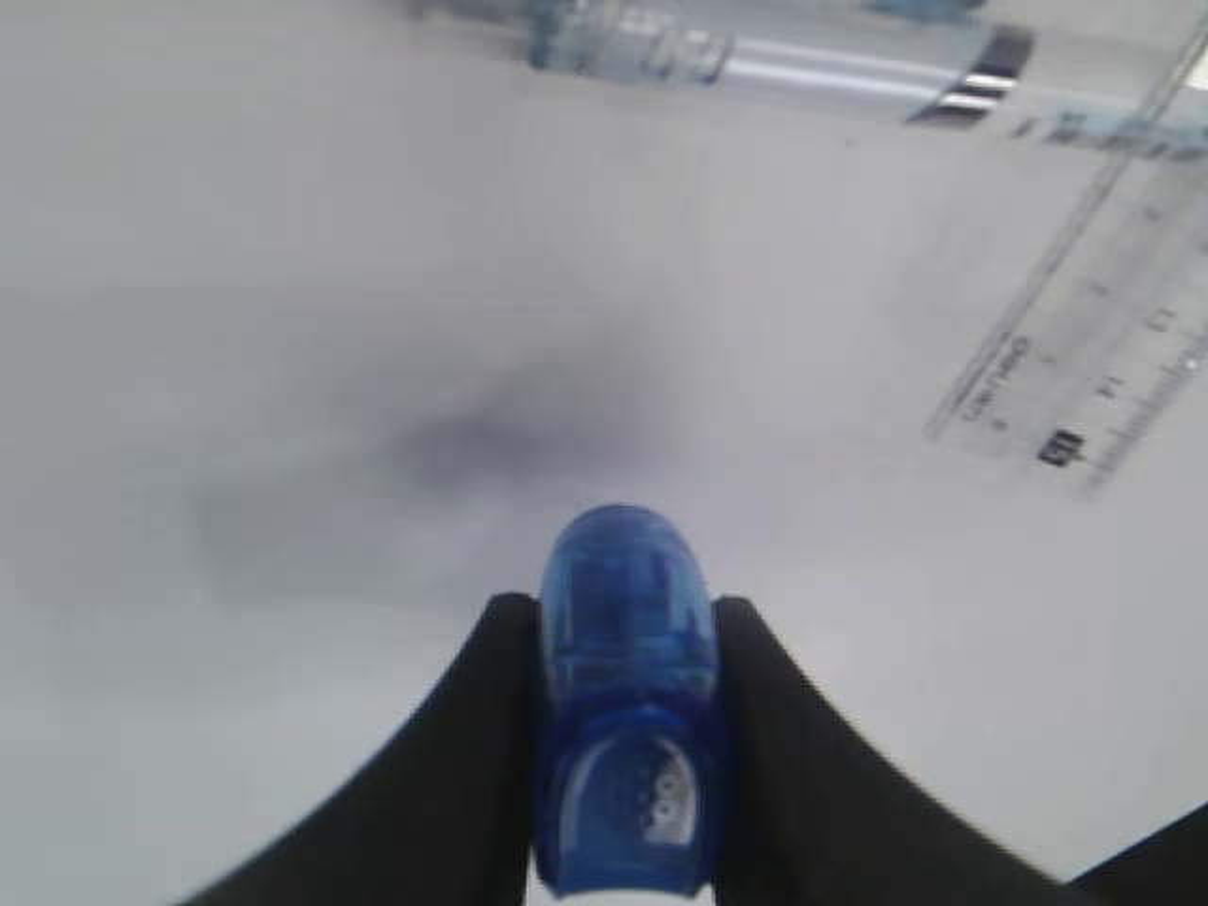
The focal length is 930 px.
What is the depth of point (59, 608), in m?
0.127
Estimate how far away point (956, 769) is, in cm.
17.2
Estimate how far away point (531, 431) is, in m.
0.124
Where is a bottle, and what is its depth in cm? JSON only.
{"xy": [631, 763], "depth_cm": 8.8}
